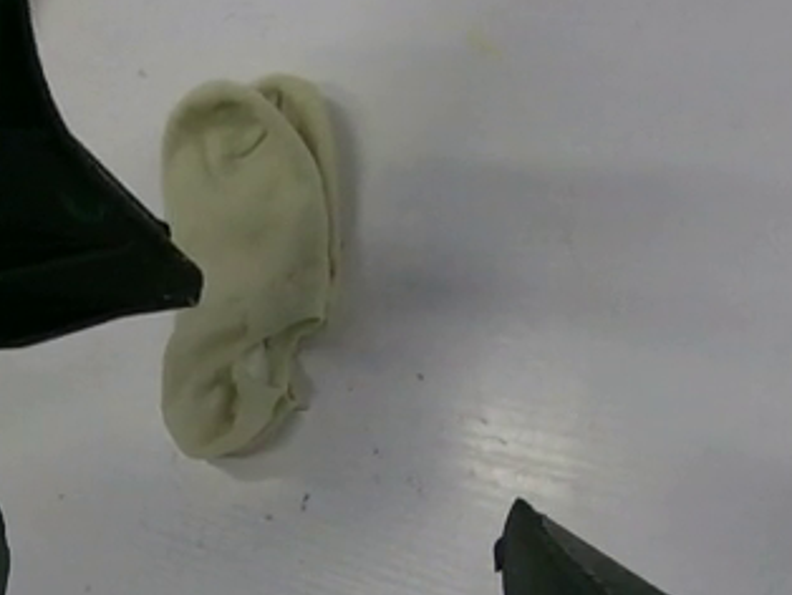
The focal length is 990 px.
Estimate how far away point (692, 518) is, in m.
0.310
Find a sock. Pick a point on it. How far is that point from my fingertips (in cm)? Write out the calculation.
Where the fingertips would meet: pixel (249, 531), depth ≈ 14.9 cm
Sock: pixel (245, 263), depth ≈ 40.9 cm
Ahead = object depth − fingertip depth = 40.9 − 14.9 = 26.0 cm
Right of the fingertips ≈ -1.1 cm
Down from the fingertips ≈ -7.8 cm
Straight-line distance = √(ahead² + right² + down²) = √(26.0² + (-1.1)² + (-7.8)²) = 27.2 cm
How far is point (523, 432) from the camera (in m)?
0.341
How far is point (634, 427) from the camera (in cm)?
32.4
